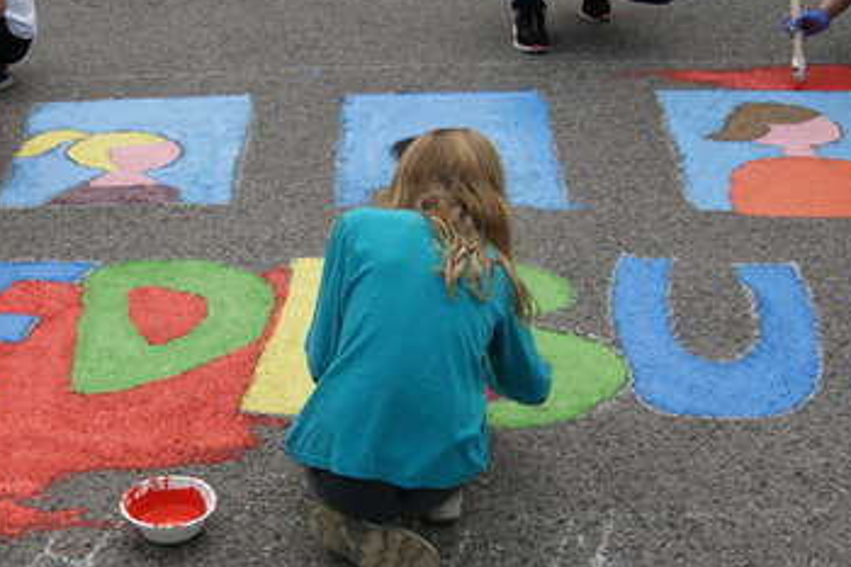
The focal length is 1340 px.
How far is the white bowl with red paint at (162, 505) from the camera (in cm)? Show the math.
Opposite edges: (118, 508), (217, 508)
True size ≈ 23.8 cm
Apparent size = 217 - 118 = 99 px
Distance from the camera = focal length · true size / apparent size = 1340 · 23.8 / 99 = 322.1 cm
